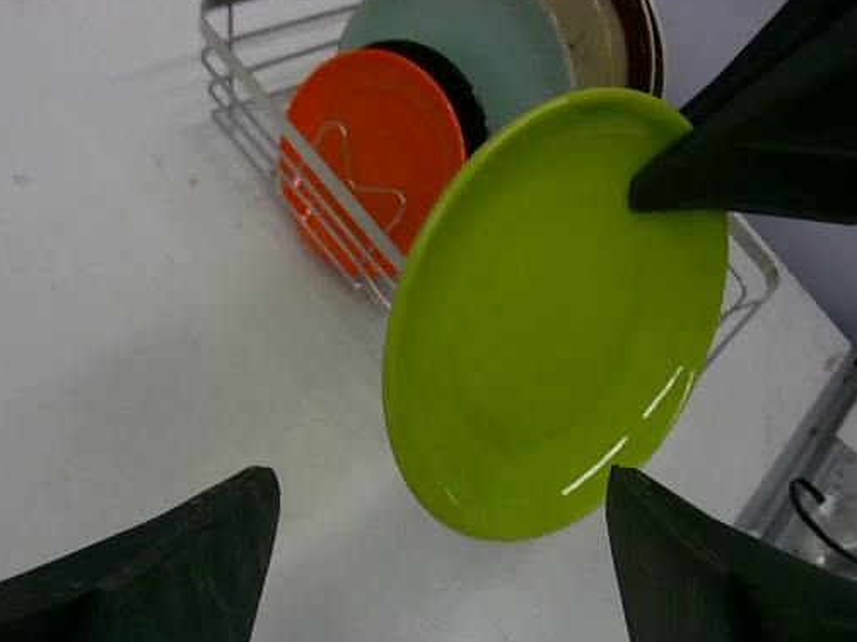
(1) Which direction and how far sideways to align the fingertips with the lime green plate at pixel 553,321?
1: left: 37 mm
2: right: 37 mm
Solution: 2
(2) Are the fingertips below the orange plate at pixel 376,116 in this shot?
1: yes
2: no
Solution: 1
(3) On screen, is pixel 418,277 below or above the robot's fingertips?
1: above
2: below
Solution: 1
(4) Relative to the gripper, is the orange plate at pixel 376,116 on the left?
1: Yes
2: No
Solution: 1
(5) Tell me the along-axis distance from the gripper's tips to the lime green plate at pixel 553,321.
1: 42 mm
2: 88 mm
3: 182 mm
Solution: 2
